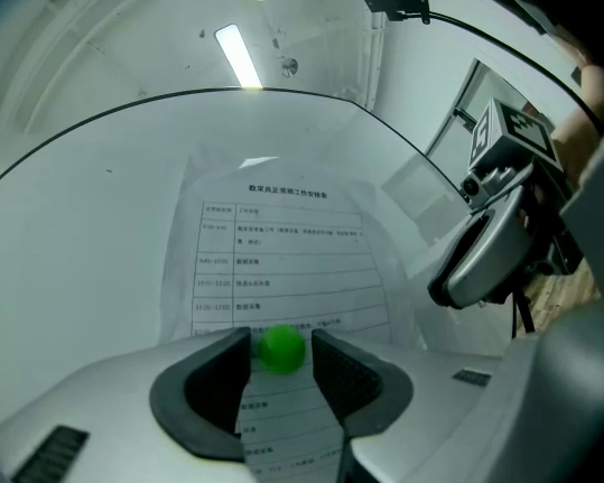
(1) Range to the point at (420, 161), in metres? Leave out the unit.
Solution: 0.412
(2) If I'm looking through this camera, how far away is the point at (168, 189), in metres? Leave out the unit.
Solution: 0.122
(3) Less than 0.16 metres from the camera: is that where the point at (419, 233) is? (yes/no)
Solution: no
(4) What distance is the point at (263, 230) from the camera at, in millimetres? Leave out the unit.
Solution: 135
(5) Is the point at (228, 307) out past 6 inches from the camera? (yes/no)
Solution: no
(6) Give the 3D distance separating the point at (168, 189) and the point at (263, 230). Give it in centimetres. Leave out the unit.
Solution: 9.7
